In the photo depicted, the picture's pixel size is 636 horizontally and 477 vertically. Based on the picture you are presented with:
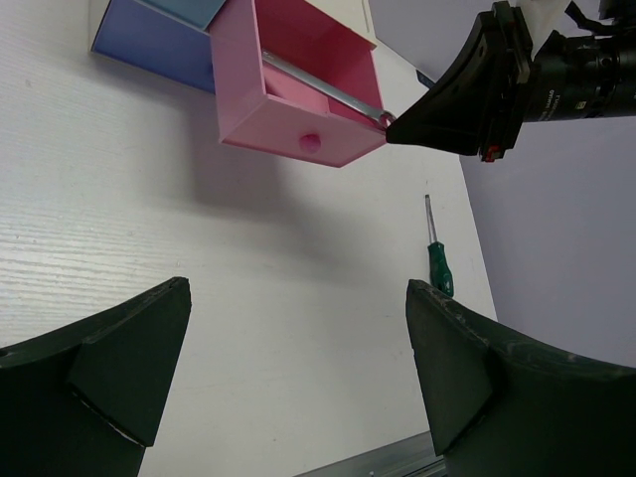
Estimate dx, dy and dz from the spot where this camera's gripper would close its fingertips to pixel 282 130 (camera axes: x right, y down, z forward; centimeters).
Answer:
(-1.8, -10.9, 17.3)

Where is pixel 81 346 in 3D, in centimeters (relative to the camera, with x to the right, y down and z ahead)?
(-4.8, 2.2, 8.2)

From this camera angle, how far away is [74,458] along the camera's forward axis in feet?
0.262

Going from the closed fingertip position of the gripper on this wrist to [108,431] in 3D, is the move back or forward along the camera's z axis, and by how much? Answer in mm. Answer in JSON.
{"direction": "back", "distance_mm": 58}

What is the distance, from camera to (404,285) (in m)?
0.586

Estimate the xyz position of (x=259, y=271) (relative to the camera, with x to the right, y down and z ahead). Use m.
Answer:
(-0.054, 0.031, 0.417)

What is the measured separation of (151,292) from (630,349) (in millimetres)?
812

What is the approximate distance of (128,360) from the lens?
0.330 ft

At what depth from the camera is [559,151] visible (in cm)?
77.3

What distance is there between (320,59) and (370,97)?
0.081 meters

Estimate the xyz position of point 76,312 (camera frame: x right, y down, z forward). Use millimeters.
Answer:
(-178, 53, 293)

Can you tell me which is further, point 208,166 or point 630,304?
point 630,304

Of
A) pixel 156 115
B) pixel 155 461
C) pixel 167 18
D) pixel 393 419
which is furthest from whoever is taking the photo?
pixel 393 419

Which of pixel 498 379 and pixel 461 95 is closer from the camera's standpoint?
pixel 498 379

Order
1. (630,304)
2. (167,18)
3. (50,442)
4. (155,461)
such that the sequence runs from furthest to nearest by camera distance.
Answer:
(630,304), (167,18), (155,461), (50,442)

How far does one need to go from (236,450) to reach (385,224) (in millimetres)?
376

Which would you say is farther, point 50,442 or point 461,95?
point 461,95

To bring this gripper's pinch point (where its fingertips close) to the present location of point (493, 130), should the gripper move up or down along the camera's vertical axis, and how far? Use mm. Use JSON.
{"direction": "up", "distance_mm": 105}

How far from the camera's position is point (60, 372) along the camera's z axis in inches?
2.91

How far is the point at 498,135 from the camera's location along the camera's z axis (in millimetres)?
310

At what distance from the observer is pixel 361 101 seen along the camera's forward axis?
36.8 centimetres

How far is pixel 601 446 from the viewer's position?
0.053 meters

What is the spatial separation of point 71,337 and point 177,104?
14.57 inches

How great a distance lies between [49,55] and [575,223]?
33.25 inches

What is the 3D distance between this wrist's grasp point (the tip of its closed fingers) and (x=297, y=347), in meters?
0.288

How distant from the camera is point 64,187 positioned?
12.31 inches

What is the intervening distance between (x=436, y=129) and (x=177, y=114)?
260mm
